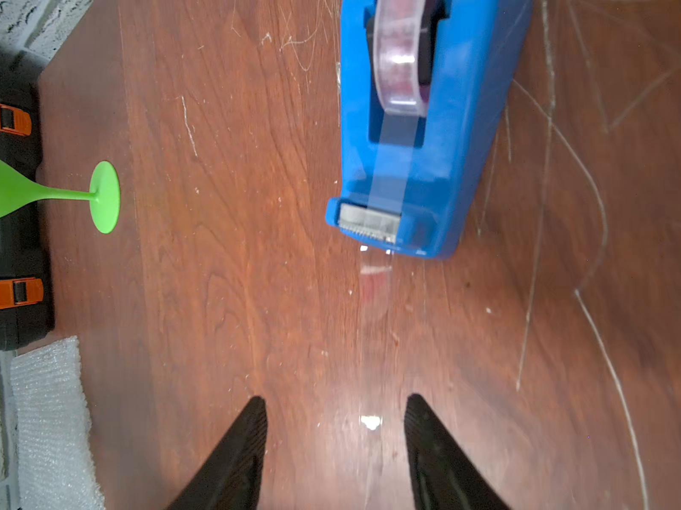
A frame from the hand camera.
To pan the camera from the neon green plastic stemmed goblet located at x=4, y=185 toward the blue tape dispenser located at x=429, y=55, which way should it turn, left or right?
Right
If the blue tape dispenser located at x=429, y=55 were shoved straight away from the neon green plastic stemmed goblet located at x=4, y=185, which way would it slide in the camera's view, left or right?
Right
